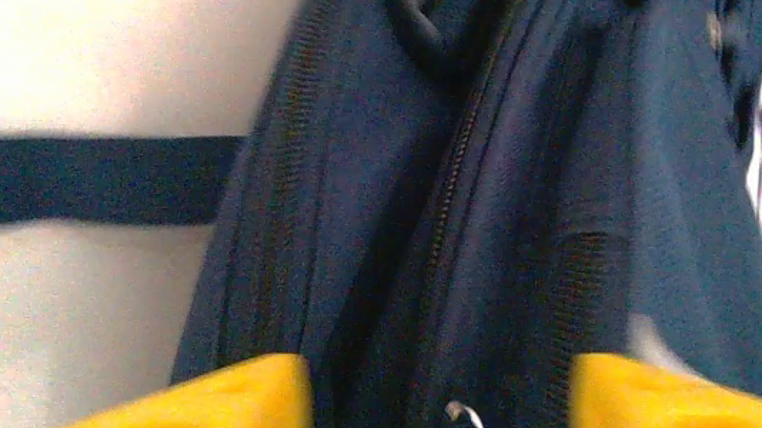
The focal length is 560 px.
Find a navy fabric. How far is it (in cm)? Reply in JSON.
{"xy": [127, 181], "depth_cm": 16.4}
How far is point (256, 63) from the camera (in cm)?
18.9
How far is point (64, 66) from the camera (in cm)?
15.3
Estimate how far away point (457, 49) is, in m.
0.166
